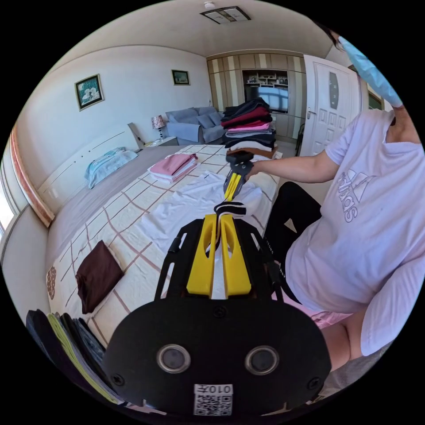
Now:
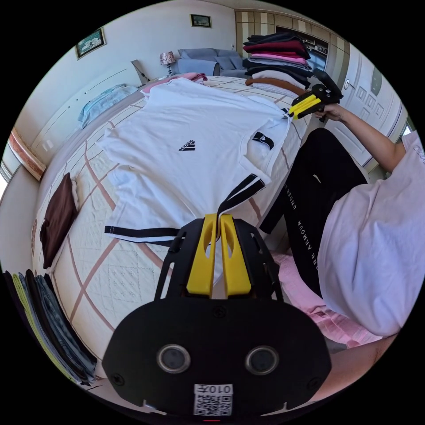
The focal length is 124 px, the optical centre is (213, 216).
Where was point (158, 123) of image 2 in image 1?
[173, 208]
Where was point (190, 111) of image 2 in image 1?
[193, 198]
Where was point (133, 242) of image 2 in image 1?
hidden
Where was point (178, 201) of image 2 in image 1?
hidden
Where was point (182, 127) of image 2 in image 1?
[192, 214]
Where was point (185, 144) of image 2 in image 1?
hidden
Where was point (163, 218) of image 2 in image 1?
hidden
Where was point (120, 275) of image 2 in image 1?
hidden
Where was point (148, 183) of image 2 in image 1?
hidden
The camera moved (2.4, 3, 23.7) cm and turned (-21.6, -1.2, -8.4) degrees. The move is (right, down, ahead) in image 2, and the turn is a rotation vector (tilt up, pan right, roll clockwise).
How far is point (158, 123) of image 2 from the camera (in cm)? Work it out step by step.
Same point in image 1: (173, 208)
Lens distortion: too large to triangulate
Depth ≈ 35.7 cm
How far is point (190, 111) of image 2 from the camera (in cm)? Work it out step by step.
Same point in image 1: (193, 198)
Lens distortion: too large to triangulate
Depth ≈ 36.7 cm
